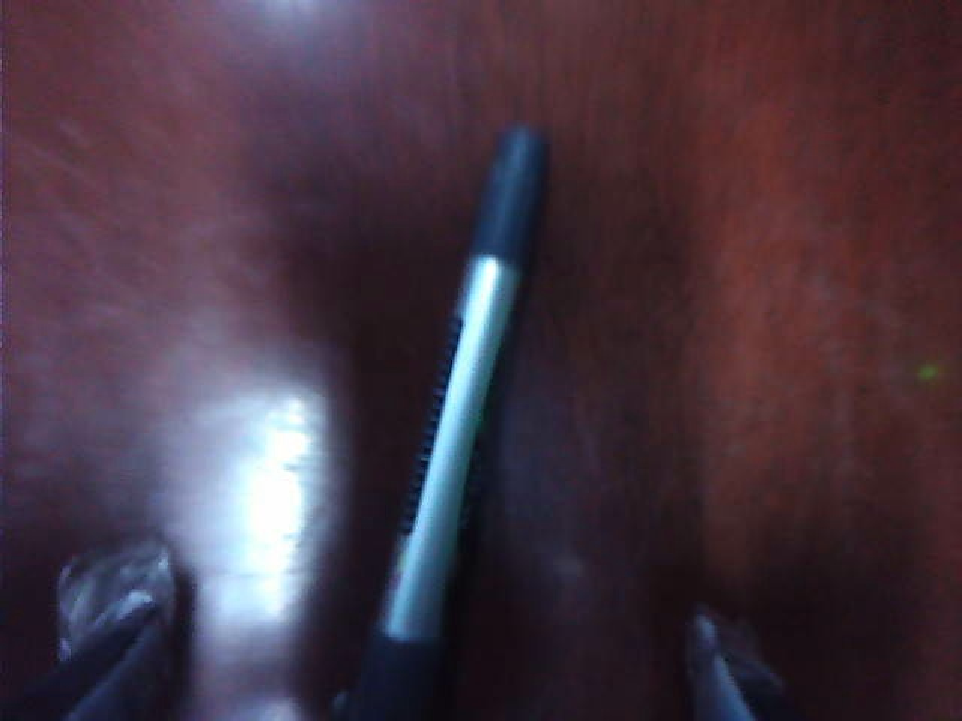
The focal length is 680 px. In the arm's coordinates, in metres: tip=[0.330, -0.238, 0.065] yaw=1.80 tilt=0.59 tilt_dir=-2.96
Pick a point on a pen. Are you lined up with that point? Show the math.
Pen: pixel (459, 436)
Where the gripper would land: (427, 632)
Offset right in the picture ≈ 0.003 m
Offset up in the picture ≈ 0.027 m
Picture right, in the arm's axes = (cos(yaw), sin(yaw)) = (cos(1.80), sin(1.80)) = (-0.227, 0.974)
Picture up, in the arm's axes = (-sin(yaw), cos(yaw)) = (-0.974, -0.227)
Move = offset right * picture right + offset up * picture up = 0.003 * (-0.227, 0.974) + 0.027 * (-0.974, -0.227) = (-0.027, -0.003) m
Goal = tip + move = (0.330, -0.238) + (-0.027, -0.003) = (0.303, -0.241) m
Length of the move = sqrt((-0.027)^2 + (-0.003)^2) = 0.027 m
Lined up (within 0.02 m)? 0.027 >= 0.02, so no
